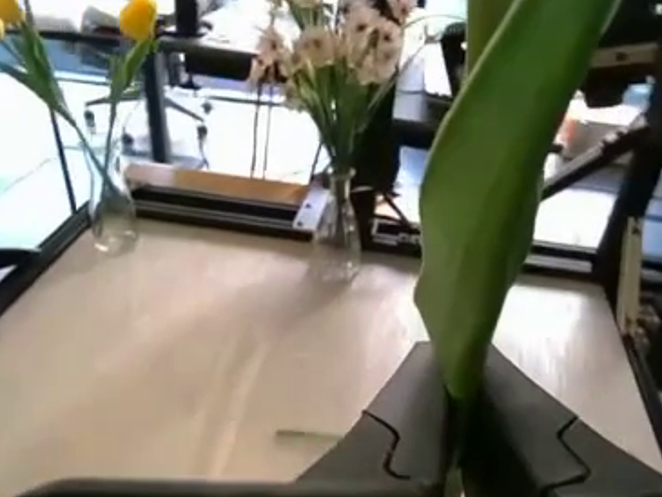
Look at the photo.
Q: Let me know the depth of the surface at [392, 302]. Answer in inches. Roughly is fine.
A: 29 inches
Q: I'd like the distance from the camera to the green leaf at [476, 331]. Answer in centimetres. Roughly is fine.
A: 9 centimetres
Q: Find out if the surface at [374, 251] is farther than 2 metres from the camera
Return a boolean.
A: false
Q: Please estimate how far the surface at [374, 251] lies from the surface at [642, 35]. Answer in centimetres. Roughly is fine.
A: 55 centimetres
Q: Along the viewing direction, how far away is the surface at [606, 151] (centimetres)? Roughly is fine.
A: 69 centimetres
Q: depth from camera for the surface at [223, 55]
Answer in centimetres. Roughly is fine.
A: 111 centimetres
